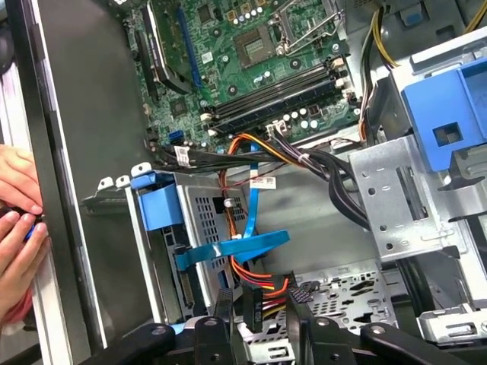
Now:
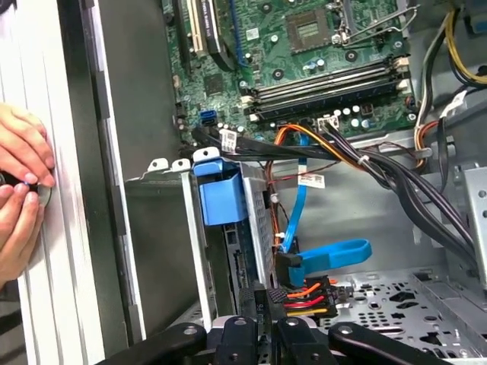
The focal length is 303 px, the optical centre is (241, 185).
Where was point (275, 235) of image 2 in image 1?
[232, 237]
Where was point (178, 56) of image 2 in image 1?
[146, 87]
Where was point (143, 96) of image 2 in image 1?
[106, 126]
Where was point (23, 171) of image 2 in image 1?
[28, 203]
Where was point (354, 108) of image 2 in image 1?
[301, 111]
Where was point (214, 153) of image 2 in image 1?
[147, 167]
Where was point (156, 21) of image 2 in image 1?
[124, 59]
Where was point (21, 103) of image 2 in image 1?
[25, 145]
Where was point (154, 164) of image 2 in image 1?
[102, 183]
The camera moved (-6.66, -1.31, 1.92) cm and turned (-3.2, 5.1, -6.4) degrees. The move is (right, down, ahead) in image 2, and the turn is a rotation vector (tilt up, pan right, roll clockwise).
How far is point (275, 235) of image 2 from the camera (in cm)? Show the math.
Same point in image 1: (232, 237)
Lens distortion: small
Without the rotation = (232, 237) rotated by (3.2, -5.1, 6.4) degrees = (200, 217)
Parallax in x = 200 - 275 = -75 px
Pixels from centre = 200 - 241 = -41 px
Depth = (focal length · move right - pixels from centre · move ahead) / parallax = (303 · (-6.66) - (-41) · 1.92) / (-75) = (-2017.98 - (-78.72)) / (-75) = -1939.26 / (-75) = 25.9 cm
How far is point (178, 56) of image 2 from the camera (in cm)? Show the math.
Same point in image 1: (146, 87)
Lens distortion: small
Without the rotation = (146, 87) rotated by (3.2, -5.1, 6.4) degrees = (126, 52)
Parallax in x = 126 - 178 = -52 px
Pixels from centre = 126 - 241 = -115 px
Depth = (focal length · move right - pixels from centre · move ahead) / parallax = (303 · (-6.66) - (-115) · 1.92) / (-52) = (-2017.98 - (-220.8)) / (-52) = -1797.18 / (-52) = 34.6 cm
